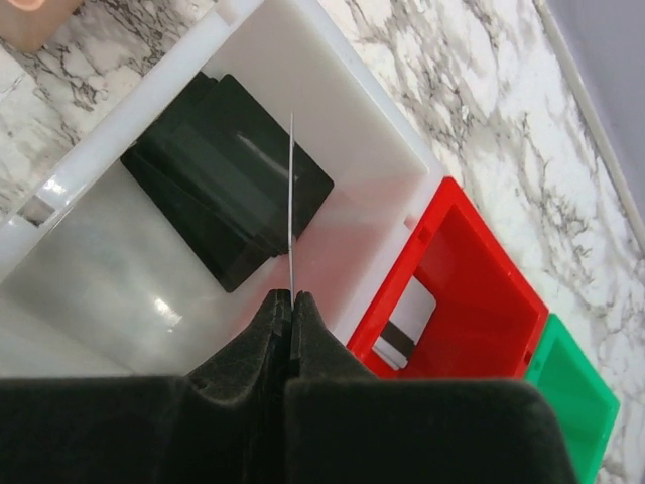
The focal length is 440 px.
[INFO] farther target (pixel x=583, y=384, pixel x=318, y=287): pixel x=583, y=384
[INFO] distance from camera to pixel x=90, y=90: 193 millimetres
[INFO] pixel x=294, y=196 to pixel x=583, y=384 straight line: 229 millimetres
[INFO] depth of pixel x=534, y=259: 396 millimetres
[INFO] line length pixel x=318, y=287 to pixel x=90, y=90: 137 millimetres
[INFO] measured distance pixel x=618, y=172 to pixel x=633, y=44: 138 millimetres
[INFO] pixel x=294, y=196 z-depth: 241 millimetres
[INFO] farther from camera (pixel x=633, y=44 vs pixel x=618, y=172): pixel x=618, y=172
